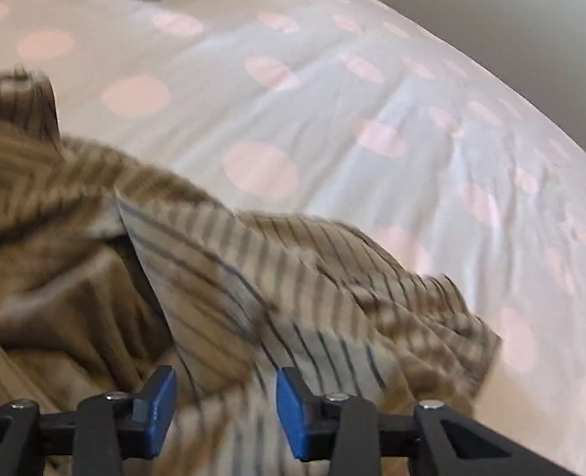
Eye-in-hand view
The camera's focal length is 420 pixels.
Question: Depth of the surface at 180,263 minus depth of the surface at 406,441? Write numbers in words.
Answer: Fourteen centimetres.

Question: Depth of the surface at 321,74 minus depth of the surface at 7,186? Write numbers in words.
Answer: Thirty-three centimetres.

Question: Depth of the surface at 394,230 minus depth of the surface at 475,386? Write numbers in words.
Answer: Twelve centimetres.

